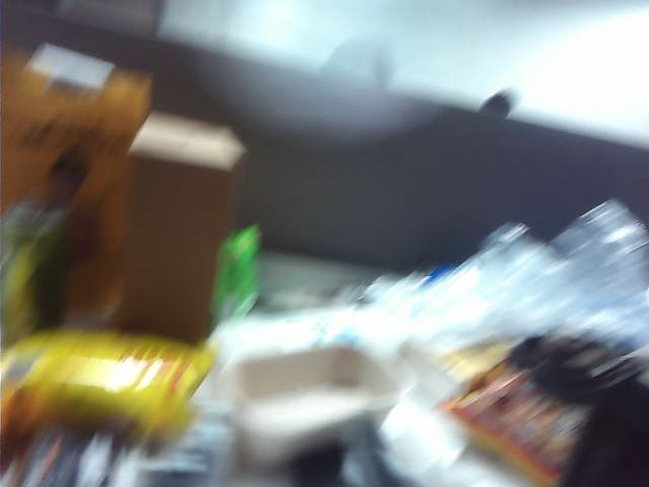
Which is the closer of the two, the yellow snack bag located at (102, 380) or the surface at (304, 268)? the yellow snack bag located at (102, 380)
Quick one: the beige tray located at (309, 390) nearer the lens than the brown cardboard box located at (177, 238)? Reply YES or NO. NO
Can you tell me whether the surface at (587, 289) or the surface at (452, 123) is closer to the camera? the surface at (587, 289)
Is the surface at (214, 262) farther from the camera than the surface at (101, 161)? Reply YES or NO. NO
Of the two, the surface at (539, 217) and the surface at (84, 88), which is closest to the camera? the surface at (84, 88)
So how far is the brown cardboard box located at (177, 238) from the yellow snack bag located at (102, 380)? roughly 138 mm
